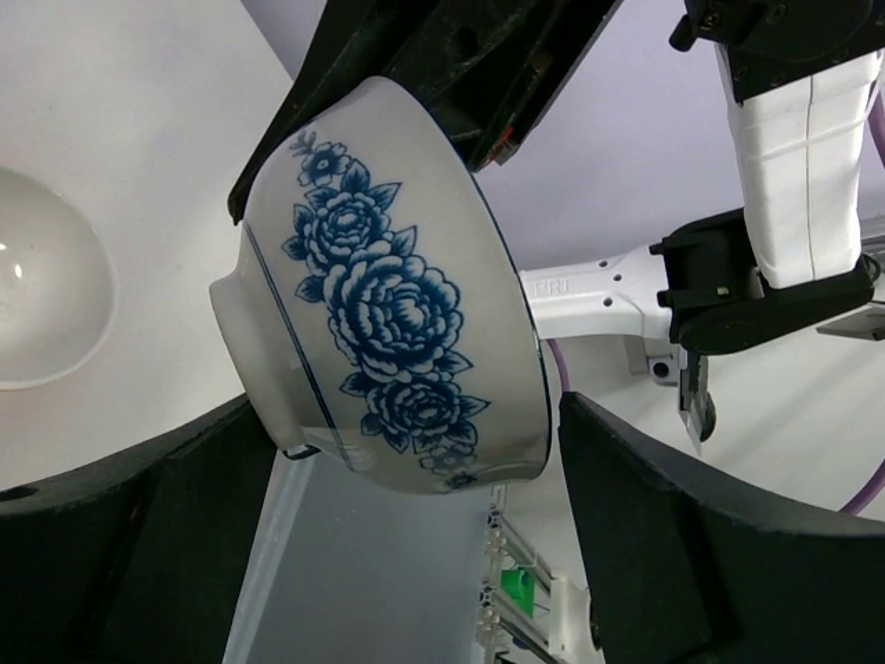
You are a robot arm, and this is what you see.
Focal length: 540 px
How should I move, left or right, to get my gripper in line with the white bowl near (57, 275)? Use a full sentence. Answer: To line up with the white bowl near (57, 275), the gripper must shift left.
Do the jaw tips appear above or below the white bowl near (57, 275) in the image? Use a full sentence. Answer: The jaw tips appear below the white bowl near (57, 275) in the image.
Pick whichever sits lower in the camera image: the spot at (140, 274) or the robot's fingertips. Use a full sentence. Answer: The robot's fingertips are lower in the camera image.
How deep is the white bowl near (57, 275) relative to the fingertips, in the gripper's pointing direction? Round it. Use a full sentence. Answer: Depth-wise, along the approach, the white bowl near (57, 275) lies in front of the fingers by 15cm.
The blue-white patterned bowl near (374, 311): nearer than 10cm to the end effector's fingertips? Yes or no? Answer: yes
